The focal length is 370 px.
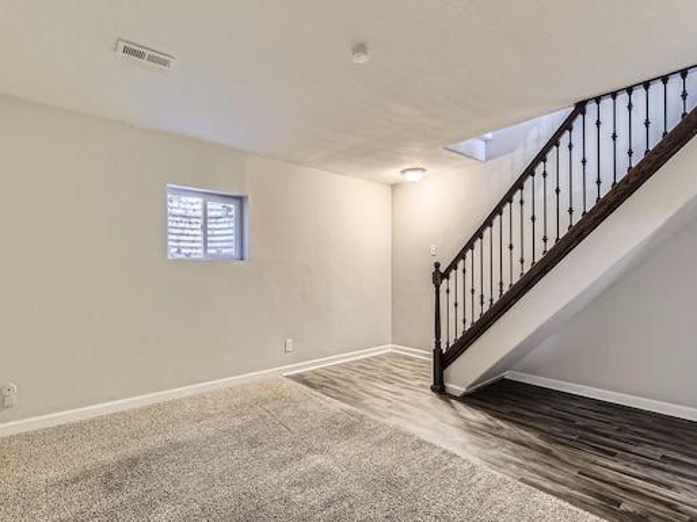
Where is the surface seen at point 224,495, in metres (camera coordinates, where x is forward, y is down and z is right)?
(1.95, 1.25, -0.66)

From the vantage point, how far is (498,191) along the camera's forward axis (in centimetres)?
428

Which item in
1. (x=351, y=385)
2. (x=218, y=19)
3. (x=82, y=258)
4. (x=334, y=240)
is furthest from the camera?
(x=334, y=240)

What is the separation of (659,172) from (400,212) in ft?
10.1

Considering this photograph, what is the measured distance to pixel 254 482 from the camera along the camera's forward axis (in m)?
2.08

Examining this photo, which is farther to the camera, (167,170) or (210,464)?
(167,170)

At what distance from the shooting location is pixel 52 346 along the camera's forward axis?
9.25 feet

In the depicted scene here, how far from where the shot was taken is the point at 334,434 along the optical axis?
268 cm

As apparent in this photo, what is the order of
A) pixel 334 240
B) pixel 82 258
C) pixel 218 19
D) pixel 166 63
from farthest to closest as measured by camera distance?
pixel 334 240 > pixel 82 258 > pixel 166 63 > pixel 218 19

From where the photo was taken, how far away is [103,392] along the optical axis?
9.95 feet

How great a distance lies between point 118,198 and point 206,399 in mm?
1938

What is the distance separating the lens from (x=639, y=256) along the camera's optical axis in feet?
9.73

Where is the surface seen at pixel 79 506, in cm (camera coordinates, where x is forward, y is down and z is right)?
(184, 125, -137)

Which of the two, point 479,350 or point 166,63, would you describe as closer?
point 166,63

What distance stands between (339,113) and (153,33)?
140cm

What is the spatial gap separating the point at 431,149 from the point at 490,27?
6.29 feet

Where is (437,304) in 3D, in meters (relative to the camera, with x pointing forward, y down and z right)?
(3.71, 0.43, 0.88)

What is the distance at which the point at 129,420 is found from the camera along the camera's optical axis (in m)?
2.90

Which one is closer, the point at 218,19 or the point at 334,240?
the point at 218,19

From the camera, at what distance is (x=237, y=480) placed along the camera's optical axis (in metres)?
2.09

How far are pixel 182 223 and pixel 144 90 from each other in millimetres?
1323

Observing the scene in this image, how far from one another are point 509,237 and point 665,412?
2005mm

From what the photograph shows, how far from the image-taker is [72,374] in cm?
290
